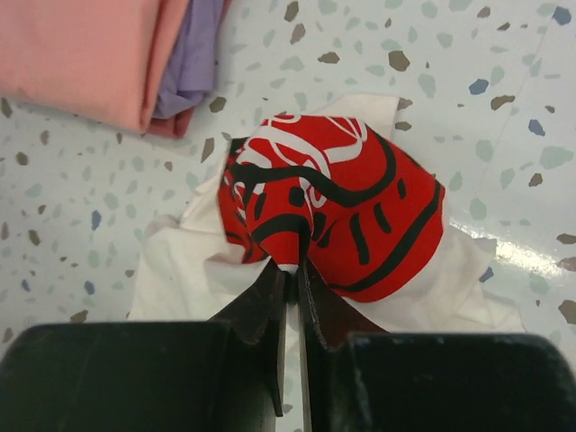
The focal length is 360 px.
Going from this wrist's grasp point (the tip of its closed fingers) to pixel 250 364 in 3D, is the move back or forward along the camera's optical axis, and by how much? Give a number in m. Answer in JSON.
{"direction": "back", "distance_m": 0.092}

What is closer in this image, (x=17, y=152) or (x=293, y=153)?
(x=293, y=153)

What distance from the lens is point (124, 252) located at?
369 mm

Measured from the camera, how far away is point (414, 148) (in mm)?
307

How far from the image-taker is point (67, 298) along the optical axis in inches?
15.15

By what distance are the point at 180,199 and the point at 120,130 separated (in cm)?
10.4

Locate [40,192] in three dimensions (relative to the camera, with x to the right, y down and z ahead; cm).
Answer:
(-28.8, -3.3, 39.5)

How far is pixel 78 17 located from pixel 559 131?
0.41 metres

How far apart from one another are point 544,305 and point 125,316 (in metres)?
0.39

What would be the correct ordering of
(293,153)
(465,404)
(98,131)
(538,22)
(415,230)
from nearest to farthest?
1. (465,404)
2. (293,153)
3. (415,230)
4. (538,22)
5. (98,131)

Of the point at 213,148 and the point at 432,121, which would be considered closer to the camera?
the point at 432,121

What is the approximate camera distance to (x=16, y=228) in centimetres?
40.2

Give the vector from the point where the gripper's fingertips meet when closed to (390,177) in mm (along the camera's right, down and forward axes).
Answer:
(53, -42, 45)

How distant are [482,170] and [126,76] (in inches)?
11.95

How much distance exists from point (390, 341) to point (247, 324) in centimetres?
4.9

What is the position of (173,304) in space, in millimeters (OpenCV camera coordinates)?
(-123, 84, 356)

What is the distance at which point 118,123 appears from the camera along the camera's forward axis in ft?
0.99

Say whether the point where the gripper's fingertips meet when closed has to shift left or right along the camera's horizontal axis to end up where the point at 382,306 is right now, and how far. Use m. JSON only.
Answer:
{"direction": "right", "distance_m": 0.069}

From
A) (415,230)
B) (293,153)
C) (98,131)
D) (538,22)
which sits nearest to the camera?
(293,153)

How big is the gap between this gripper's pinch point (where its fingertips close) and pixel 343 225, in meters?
0.04

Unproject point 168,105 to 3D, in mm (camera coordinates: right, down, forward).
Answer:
(-111, -102, 310)

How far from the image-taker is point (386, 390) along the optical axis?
34 mm

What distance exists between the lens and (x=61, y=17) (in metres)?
0.30

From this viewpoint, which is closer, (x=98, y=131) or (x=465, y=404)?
(x=465, y=404)

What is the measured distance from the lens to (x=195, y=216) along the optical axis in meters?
0.33

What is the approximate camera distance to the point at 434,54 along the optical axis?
304 millimetres

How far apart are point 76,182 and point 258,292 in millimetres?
370
